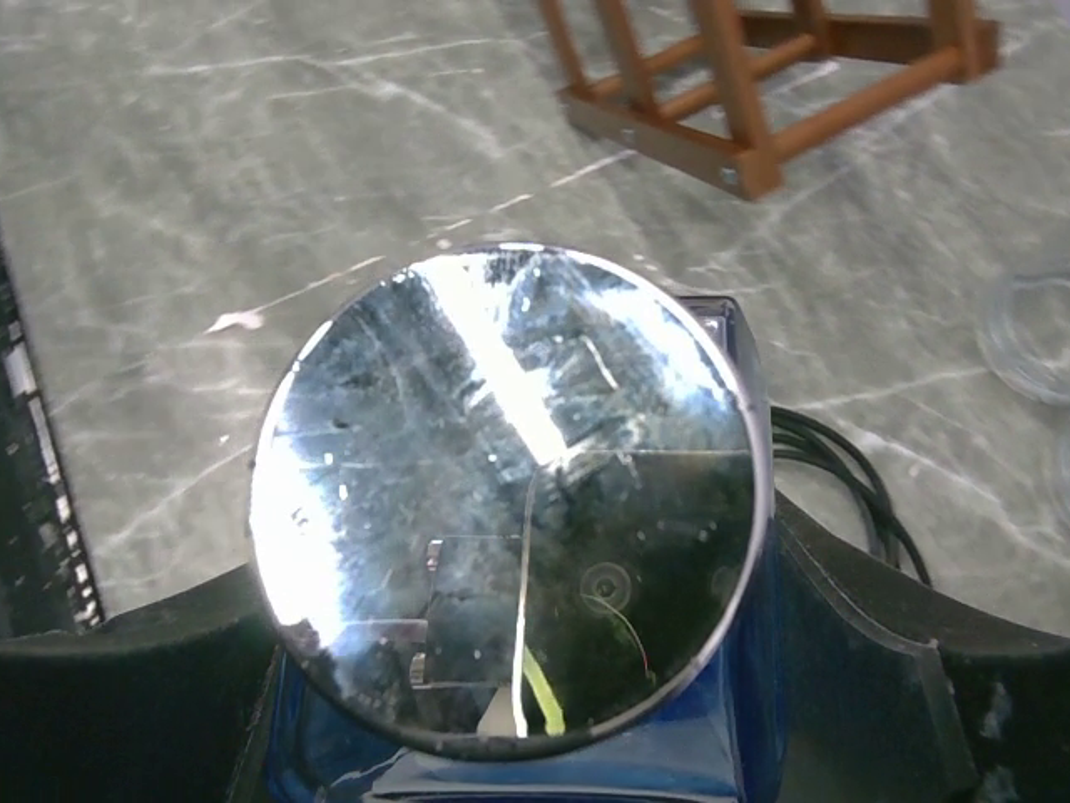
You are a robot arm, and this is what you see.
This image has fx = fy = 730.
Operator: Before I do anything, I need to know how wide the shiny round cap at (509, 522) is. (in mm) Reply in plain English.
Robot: The physical width of the shiny round cap at (509, 522) comes out to 55 mm.
